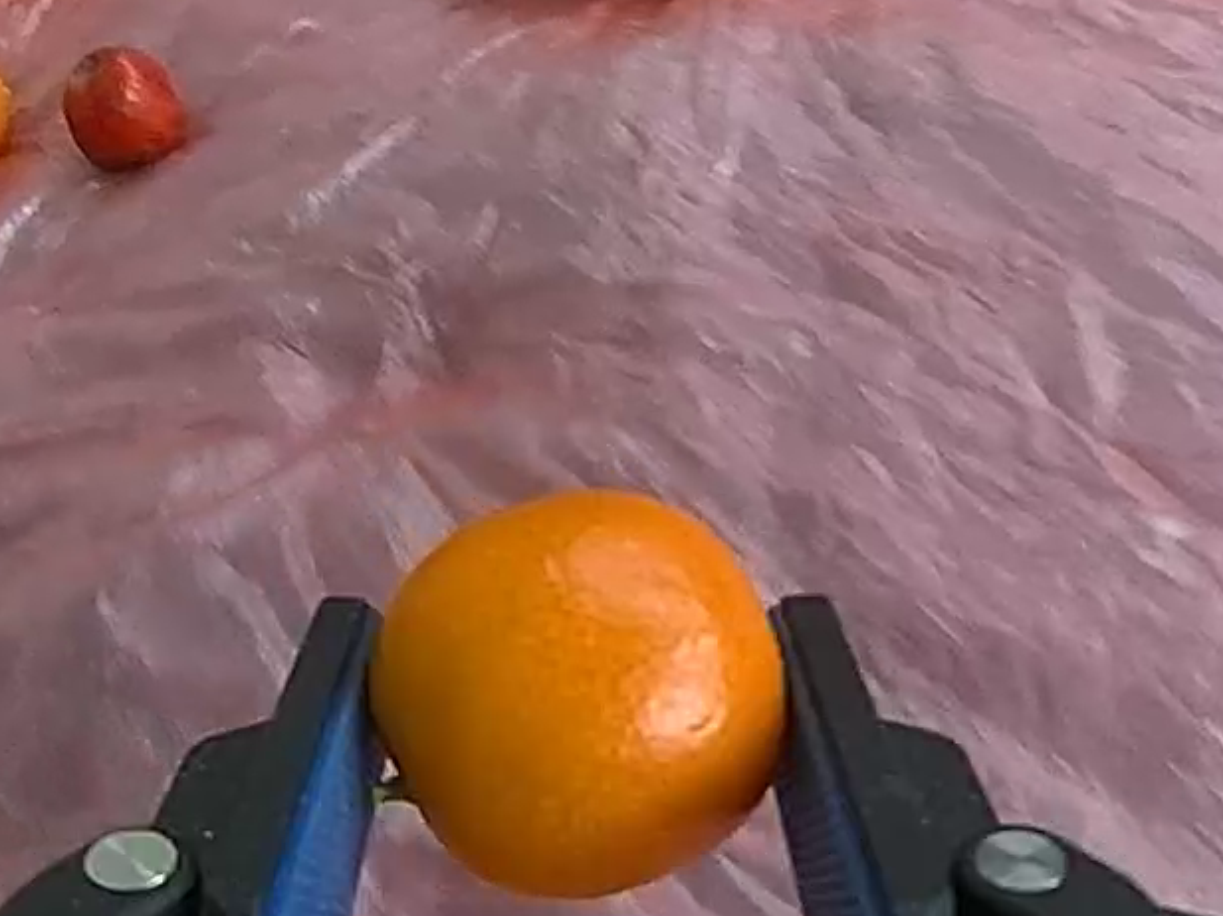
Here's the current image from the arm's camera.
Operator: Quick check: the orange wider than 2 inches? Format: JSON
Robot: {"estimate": false}
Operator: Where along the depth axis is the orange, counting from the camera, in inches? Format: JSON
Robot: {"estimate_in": 3.8}
